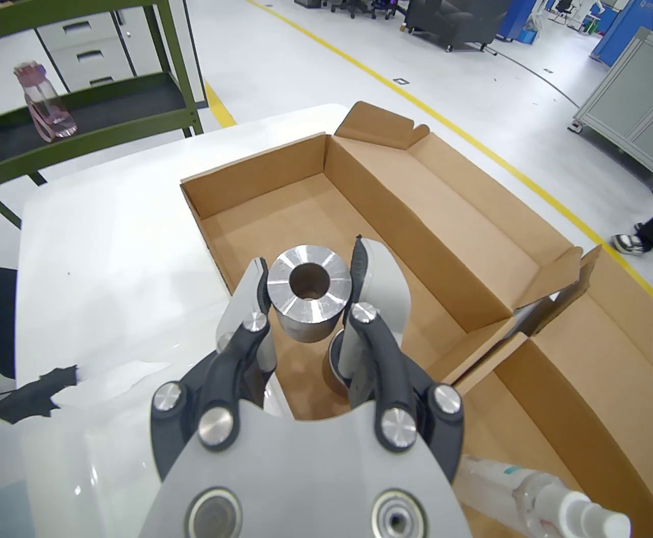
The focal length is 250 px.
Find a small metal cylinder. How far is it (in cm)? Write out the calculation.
Pixel: (304, 311)
Edges: (274, 306), (350, 276)
Apparent span = √((350 − 274)² + (306 − 276)²) = 82 px
True span ≈ 3.6 cm
Depth = focal length × true span / apparent span = 250 × 3.6 / 82 = 11.0 cm
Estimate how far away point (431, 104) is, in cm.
176.7
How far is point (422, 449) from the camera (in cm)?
5.3
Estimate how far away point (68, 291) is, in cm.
28.0
